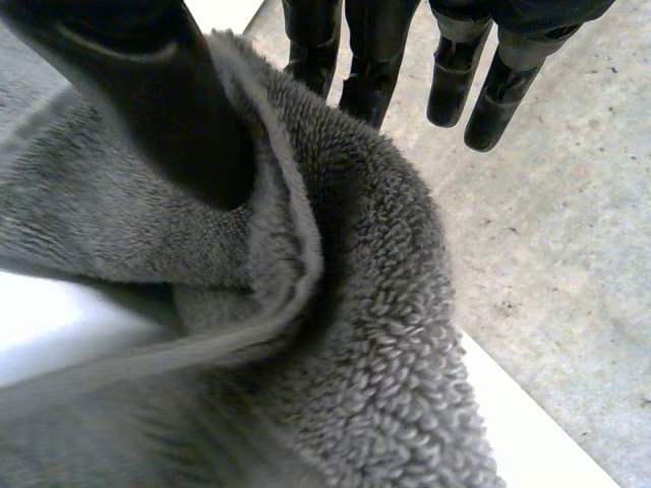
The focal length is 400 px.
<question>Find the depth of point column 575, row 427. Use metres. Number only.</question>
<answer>0.560</answer>
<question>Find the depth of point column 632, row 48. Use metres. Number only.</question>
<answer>0.564</answer>
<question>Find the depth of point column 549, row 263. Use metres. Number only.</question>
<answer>0.590</answer>
